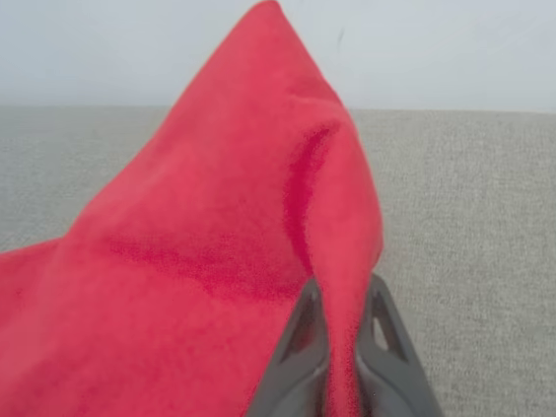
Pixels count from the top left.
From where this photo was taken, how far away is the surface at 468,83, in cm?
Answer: 45.0 cm
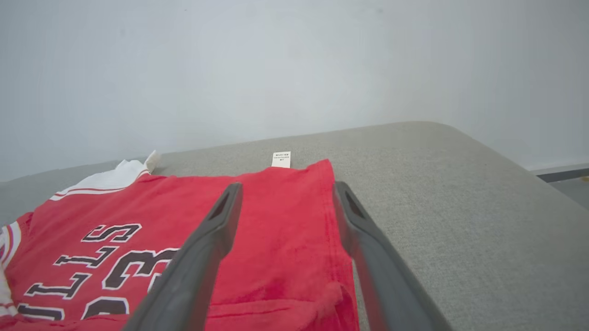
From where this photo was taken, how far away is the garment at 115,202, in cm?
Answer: 28.3 cm
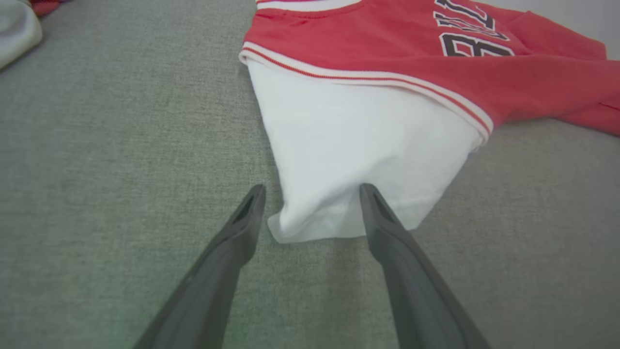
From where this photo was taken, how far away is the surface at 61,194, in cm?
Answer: 9.3 cm
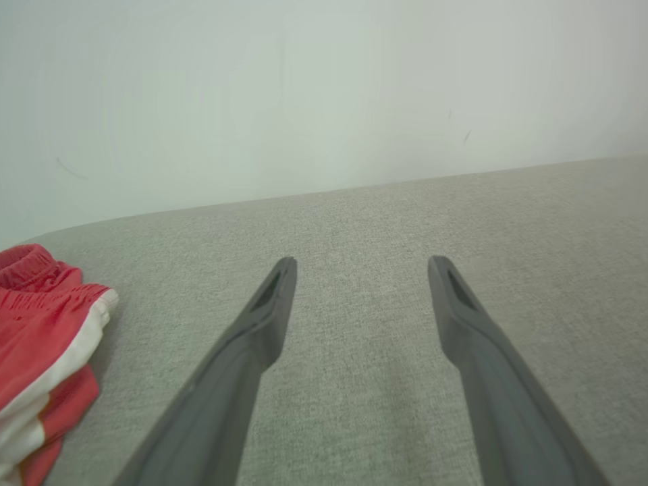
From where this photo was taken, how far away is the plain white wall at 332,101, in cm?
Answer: 46.4 cm
